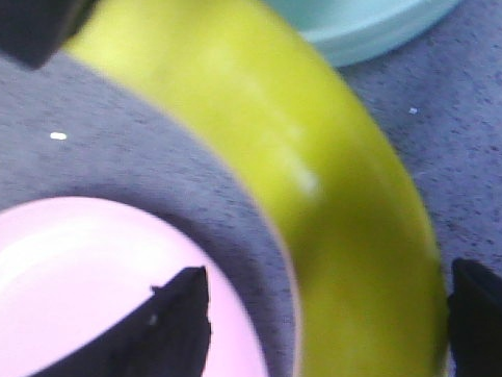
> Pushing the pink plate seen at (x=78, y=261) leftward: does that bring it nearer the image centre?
no
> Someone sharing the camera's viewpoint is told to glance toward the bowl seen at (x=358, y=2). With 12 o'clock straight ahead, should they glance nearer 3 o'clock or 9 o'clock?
3 o'clock
